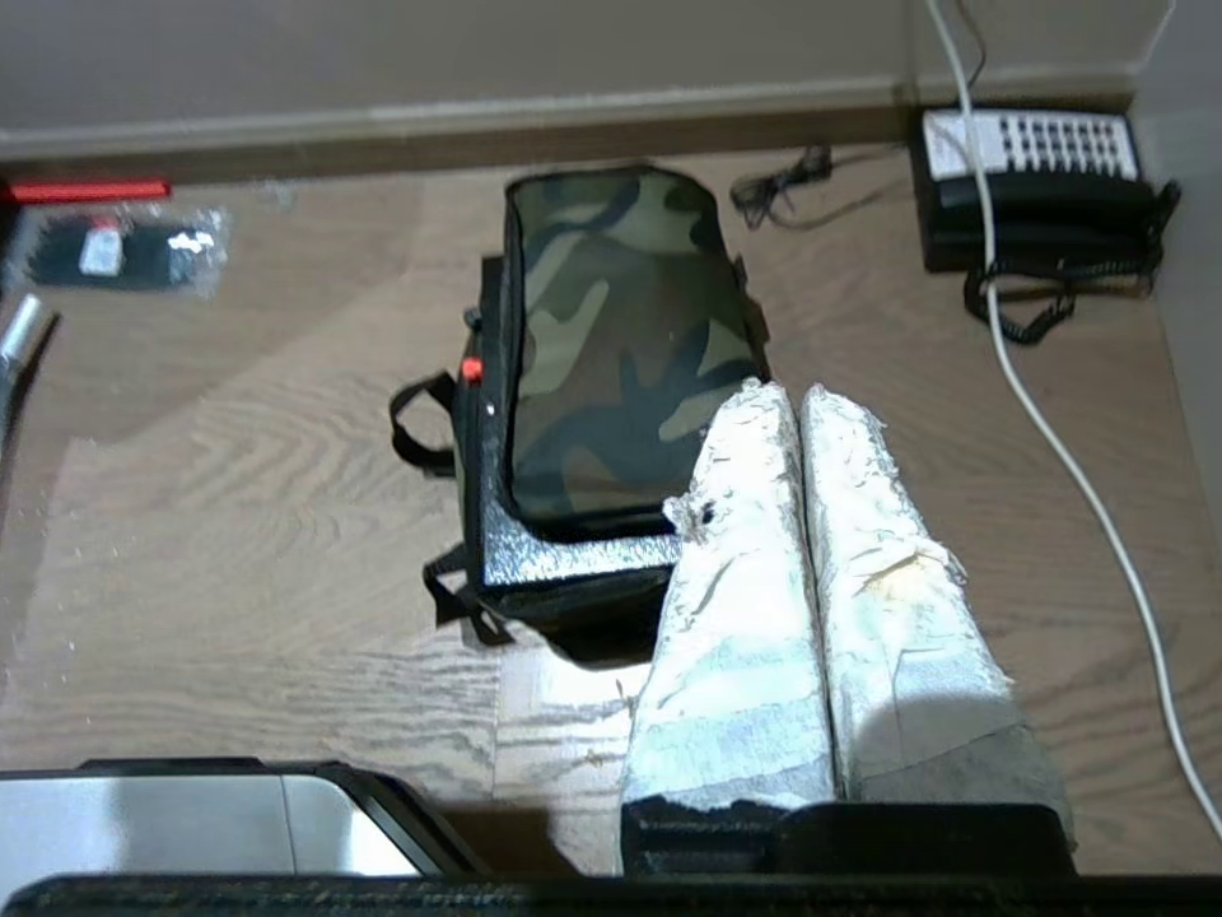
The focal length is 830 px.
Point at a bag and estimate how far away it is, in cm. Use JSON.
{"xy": [615, 322], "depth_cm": 59.5}
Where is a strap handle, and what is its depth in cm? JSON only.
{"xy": [423, 456], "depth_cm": 73.5}
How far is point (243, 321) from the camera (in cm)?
81.7
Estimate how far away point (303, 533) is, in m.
0.735
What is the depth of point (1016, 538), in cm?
70.1
